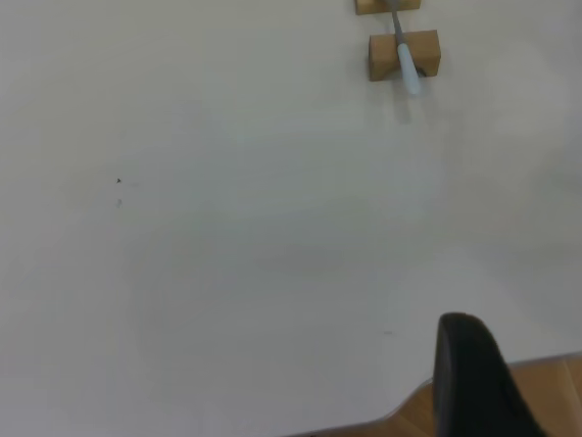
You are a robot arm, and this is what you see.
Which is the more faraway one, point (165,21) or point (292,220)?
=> point (165,21)
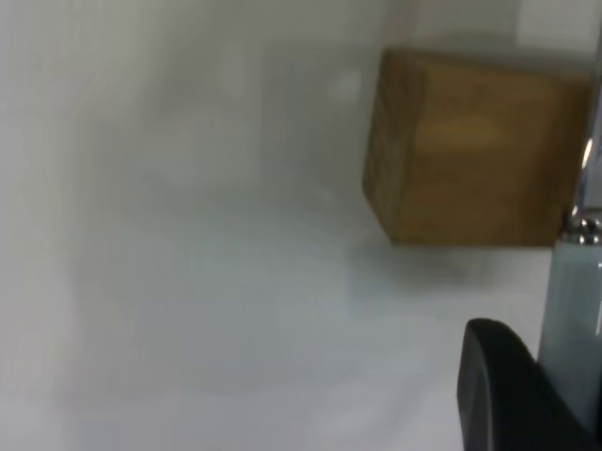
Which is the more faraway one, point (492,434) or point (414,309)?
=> point (414,309)
